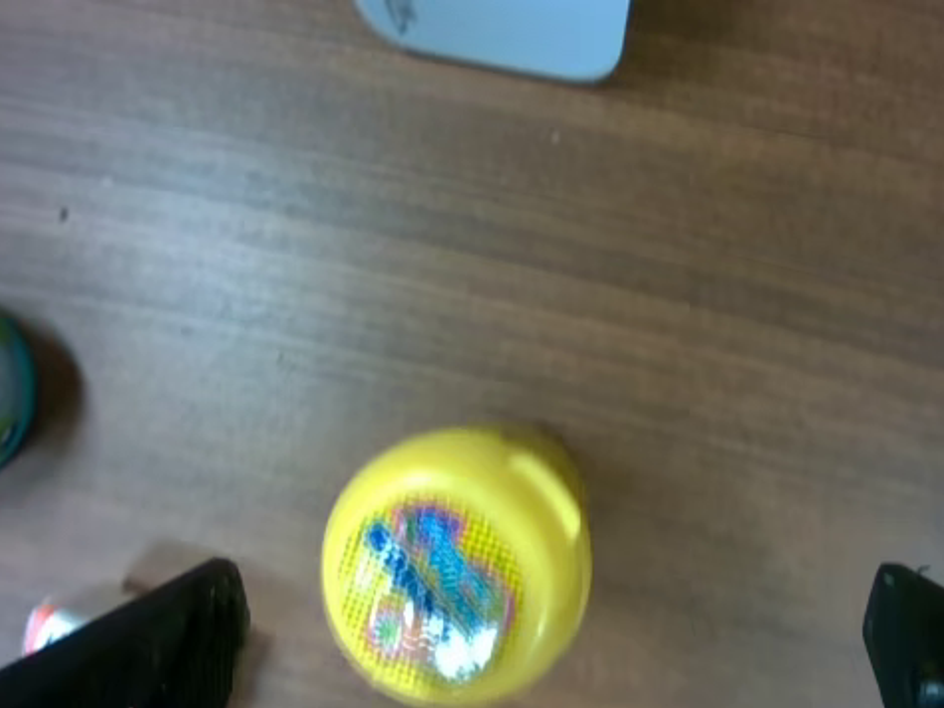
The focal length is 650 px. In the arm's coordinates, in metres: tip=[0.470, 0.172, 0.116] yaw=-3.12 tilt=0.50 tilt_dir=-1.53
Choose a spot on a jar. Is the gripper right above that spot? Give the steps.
Jar: at (456, 565)
Going straight down, the gripper lands at: (557, 545)
Error right in the picture ≈ -0.019 m
Error up in the picture ≈ -0.004 m
Picture right, in the arm's axes = (cos(yaw), sin(yaw)) = (cos(-3.12), sin(-3.12)) = (-1.000, -0.022)
Picture up, in the arm's axes = (-sin(yaw), cos(yaw)) = (0.022, -1.000)
Move = error right × picture right + error up × picture up = -0.019 × (-1.000, -0.022) + (-0.004) × (0.022, -1.000) = (0.019, 0.004) m
Goal = tip + move = (0.470, 0.172) + (0.019, 0.004) = (0.489, 0.176) m
Length of the move = √(0.019² + 0.004²) = 0.019 m
Lined up (within 0.02 m)? 0.019 < 0.02, so yes
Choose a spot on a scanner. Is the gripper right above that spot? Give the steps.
Scanner: at (503, 28)
Going straight down, the gripper lands at: (557, 545)
Error right in the picture ≈ -0.018 m
Error up in the picture ≈ 0.143 m
Picture right, in the arm's axes = (cos(yaw), sin(yaw)) = (cos(-3.12), sin(-3.12)) = (-1.000, -0.022)
Picture up, in the arm's axes = (-sin(yaw), cos(yaw)) = (0.022, -1.000)
Move = error right × picture right + error up × picture up = -0.018 × (-1.000, -0.022) + 0.143 × (0.022, -1.000) = (0.021, -0.143) m
Goal = tip + move = (0.470, 0.172) + (0.021, -0.143) = (0.491, 0.029) m
Length of the move = √(0.021² + (-0.143)²) = 0.145 m
Lined up (within 0.02 m)? 0.145 ≥ 0.02, so no
